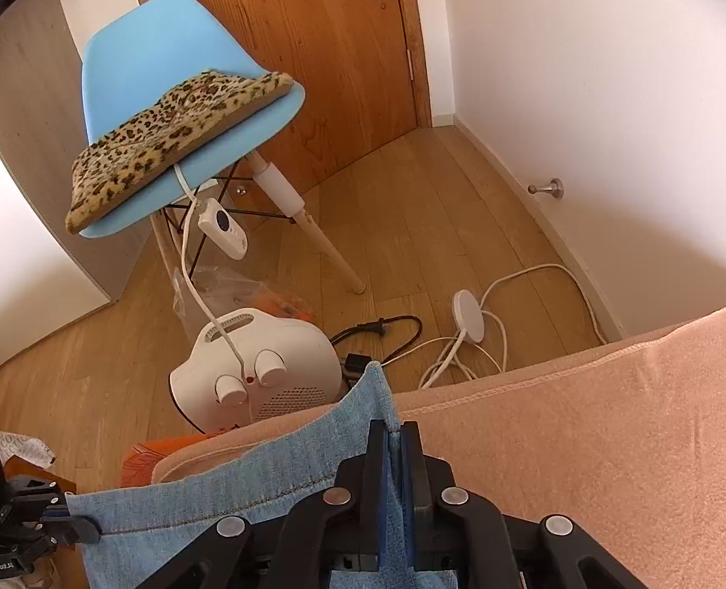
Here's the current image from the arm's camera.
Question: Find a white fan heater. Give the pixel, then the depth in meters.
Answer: [256, 370], 0.376 m

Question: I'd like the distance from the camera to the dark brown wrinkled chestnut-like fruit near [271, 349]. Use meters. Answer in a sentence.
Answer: I can't answer that: there isn't a dark brown wrinkled chestnut-like fruit in the photo.

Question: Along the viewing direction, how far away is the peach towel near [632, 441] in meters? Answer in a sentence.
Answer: Along the camera's viewing axis, the peach towel near [632, 441] is 0.127 m out.

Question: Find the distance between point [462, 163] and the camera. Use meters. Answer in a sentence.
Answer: From the lens, point [462, 163] is about 1.019 m away.

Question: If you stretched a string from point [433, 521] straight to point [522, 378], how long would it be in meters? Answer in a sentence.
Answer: The estimated distance from point [522, 378] to point [433, 521] is 0.132 m.

